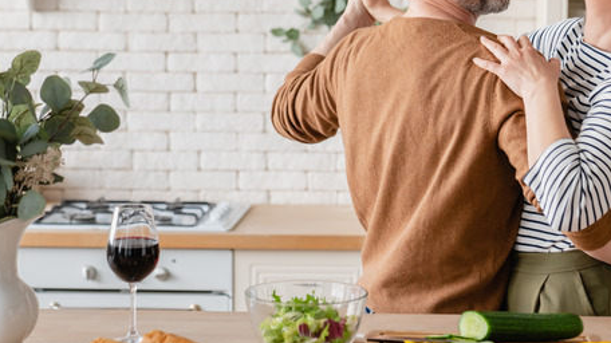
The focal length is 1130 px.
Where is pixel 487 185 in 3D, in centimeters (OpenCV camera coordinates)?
(34, 3, 207)

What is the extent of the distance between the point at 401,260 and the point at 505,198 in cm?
23

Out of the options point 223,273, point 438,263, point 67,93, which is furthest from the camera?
point 223,273

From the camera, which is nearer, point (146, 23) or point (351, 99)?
point (351, 99)

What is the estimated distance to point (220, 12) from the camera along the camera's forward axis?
406 centimetres

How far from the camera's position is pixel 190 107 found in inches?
162

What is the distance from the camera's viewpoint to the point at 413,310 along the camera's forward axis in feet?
7.14

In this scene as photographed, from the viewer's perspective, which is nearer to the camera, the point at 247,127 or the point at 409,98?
the point at 409,98

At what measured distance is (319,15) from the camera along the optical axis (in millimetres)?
3951

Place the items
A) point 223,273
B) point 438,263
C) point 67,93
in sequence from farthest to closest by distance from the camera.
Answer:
1. point 223,273
2. point 438,263
3. point 67,93

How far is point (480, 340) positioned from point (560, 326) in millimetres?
137

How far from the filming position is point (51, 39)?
4.10 metres

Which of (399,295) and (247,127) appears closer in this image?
(399,295)

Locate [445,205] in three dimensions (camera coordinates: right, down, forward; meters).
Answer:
(0.26, 0.06, 2.09)

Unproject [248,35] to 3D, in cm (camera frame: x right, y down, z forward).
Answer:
(-21, -49, 407)

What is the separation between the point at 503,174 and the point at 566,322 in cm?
36

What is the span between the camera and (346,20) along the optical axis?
99.9 inches

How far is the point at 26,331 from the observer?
5.90 ft

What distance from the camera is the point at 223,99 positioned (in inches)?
161

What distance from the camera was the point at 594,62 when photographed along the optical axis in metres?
2.24

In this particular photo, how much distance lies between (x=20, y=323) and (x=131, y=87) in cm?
243

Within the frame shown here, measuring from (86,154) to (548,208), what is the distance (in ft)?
8.48

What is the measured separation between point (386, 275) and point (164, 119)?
6.87 feet
